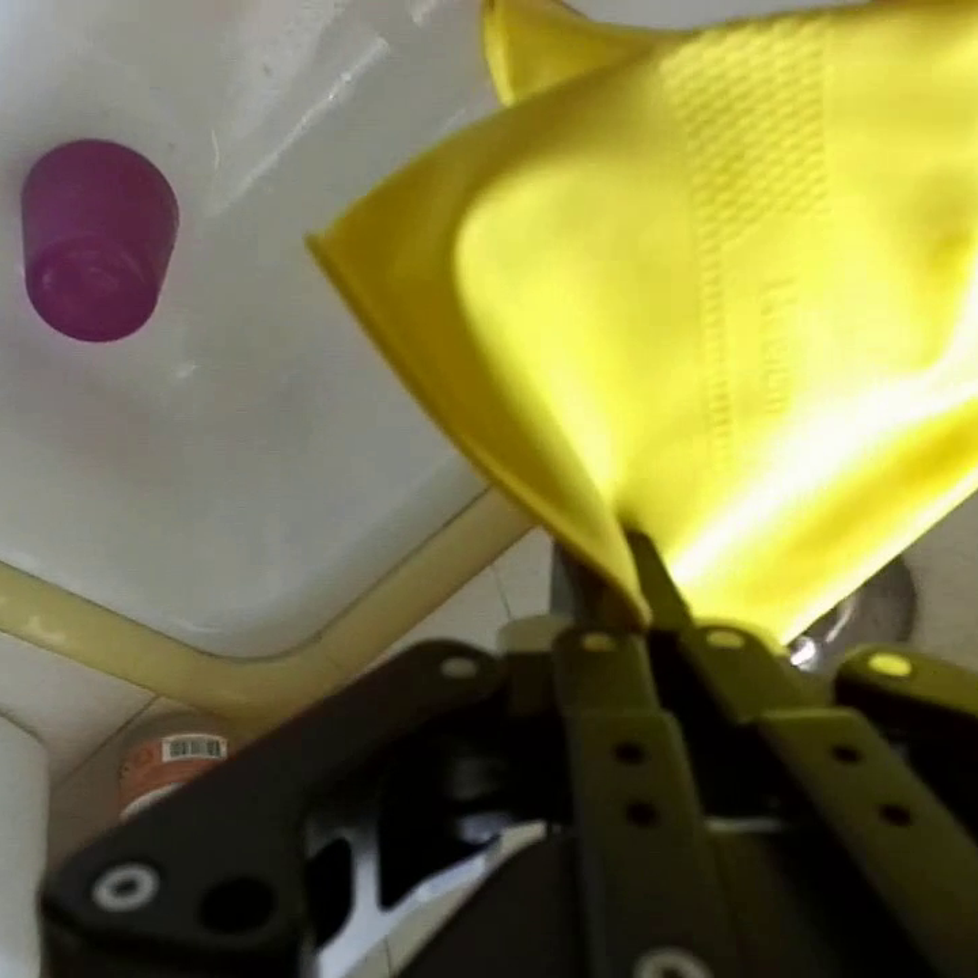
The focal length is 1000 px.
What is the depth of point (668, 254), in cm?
15.4
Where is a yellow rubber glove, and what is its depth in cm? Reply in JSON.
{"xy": [757, 280], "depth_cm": 15.7}
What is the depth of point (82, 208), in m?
0.457
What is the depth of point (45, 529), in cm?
46.6
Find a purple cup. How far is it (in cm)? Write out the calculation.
Position in the image: (99, 198)
Opposite edges: (23, 241), (174, 241)
Span in the image = 174 - 23 = 151 px
True span ≈ 7.1 cm
Depth = focal length × true span / span in the image = 1000 × 7.1 / 151 = 47.0 cm
